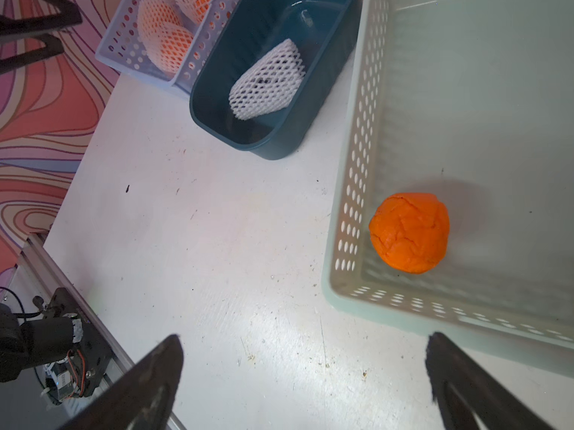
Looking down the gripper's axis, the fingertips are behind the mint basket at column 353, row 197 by 14.9 centimetres.
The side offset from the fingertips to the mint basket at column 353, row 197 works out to 4.1 centimetres to the right.
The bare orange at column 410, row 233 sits 13.7 centimetres from the gripper's fingertips.
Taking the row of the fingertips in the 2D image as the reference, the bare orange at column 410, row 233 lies above it.
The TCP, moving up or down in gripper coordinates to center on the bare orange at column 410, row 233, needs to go 2.2 centimetres down.
